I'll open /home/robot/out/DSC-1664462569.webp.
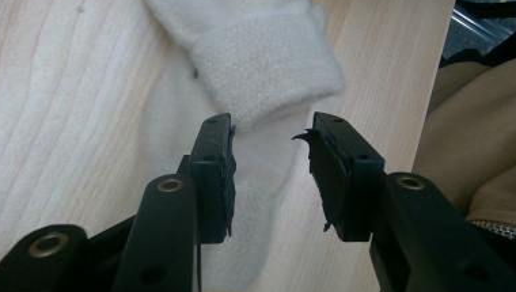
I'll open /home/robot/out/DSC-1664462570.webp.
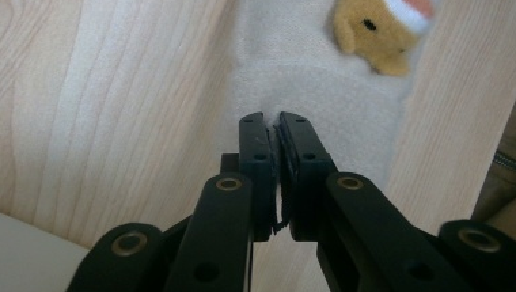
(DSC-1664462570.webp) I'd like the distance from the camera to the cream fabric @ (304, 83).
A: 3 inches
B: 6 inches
B: 6 inches
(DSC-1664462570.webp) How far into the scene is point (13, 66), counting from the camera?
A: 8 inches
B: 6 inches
B: 6 inches
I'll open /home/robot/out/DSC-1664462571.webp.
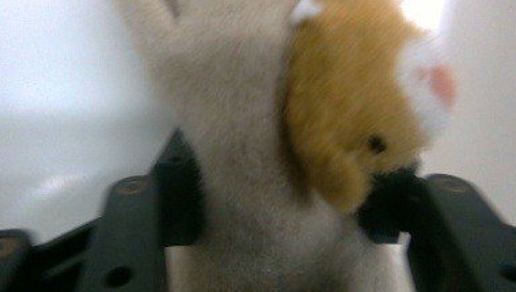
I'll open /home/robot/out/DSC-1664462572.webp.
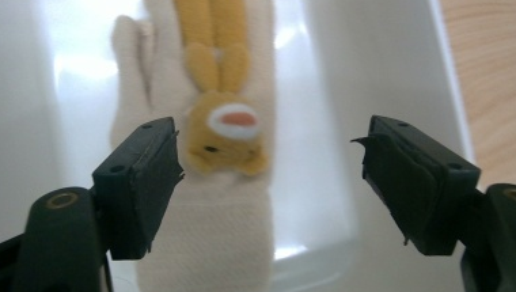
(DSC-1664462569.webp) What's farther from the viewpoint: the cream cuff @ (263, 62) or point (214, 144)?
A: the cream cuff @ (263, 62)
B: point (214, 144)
A: the cream cuff @ (263, 62)
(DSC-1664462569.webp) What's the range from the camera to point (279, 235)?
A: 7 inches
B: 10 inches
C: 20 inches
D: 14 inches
A: 7 inches
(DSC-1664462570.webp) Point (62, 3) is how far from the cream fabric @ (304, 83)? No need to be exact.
5 inches
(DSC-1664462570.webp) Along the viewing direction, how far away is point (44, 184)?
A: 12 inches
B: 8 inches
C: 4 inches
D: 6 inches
D: 6 inches
